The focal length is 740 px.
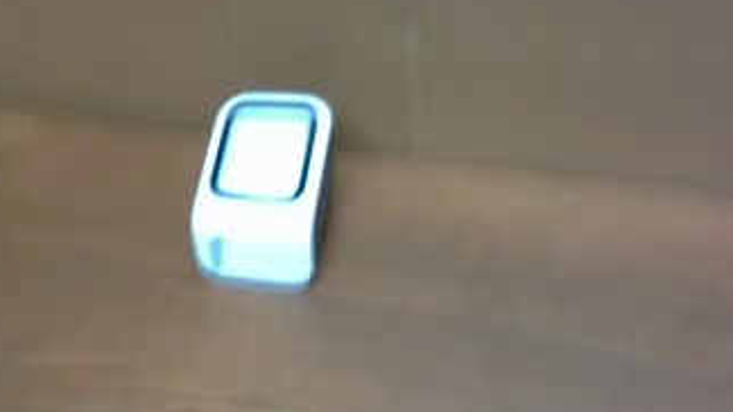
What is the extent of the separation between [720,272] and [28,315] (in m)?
0.495

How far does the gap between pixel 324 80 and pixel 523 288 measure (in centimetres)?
23.1

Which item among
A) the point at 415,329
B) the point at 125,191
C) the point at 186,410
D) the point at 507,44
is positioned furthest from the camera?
the point at 125,191

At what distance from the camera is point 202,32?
619mm

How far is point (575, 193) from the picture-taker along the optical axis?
23.55 inches

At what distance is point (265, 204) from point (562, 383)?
0.732 feet

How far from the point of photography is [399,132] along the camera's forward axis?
0.634m

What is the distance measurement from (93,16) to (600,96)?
427mm

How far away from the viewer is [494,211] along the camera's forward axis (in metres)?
0.588

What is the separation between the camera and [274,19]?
0.589 meters

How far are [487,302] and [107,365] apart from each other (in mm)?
270

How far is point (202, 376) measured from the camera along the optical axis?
489 millimetres

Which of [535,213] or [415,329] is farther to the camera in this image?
[535,213]

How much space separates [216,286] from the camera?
1.792 ft

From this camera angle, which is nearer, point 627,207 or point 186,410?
point 186,410

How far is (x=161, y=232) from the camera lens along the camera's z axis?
59.2cm

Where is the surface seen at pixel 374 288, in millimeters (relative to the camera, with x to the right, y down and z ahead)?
(4, 60, 539)

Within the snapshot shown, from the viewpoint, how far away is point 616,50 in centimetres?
53.6

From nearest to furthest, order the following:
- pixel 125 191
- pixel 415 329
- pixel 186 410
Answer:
pixel 186 410
pixel 415 329
pixel 125 191

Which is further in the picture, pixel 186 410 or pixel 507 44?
pixel 507 44

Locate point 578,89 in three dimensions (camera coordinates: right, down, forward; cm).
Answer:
(14.7, -8.3, 56.4)

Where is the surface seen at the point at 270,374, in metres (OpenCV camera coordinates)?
(-0.065, 0.114, 0.490)
